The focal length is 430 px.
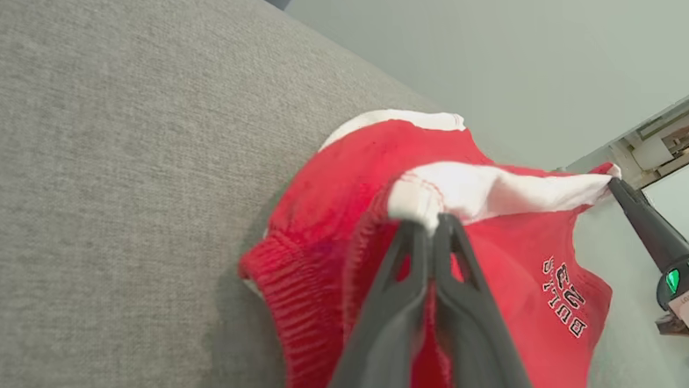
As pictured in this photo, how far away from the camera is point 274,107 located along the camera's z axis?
22.0 centimetres

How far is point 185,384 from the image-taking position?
12.7 centimetres

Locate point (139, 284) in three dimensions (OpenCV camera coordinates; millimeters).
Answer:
(-59, 27, 134)

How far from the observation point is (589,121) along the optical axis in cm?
99.2

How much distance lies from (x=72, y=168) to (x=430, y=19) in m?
0.65

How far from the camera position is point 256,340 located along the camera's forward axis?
147mm

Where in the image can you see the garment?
(521, 288)

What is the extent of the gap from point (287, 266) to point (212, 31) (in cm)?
13.3

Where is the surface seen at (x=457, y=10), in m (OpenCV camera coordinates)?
(0.182, -0.296, 0.675)

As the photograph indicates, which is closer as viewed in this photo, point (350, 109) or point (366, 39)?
point (350, 109)

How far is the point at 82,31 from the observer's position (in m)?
0.17

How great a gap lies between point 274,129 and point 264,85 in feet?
0.10

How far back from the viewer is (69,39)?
0.546 feet

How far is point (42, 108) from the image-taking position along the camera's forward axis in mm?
145

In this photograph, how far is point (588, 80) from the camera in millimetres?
869

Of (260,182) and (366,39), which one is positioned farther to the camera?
(366,39)

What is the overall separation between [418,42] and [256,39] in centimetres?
53.1

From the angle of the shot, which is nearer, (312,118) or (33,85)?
(33,85)
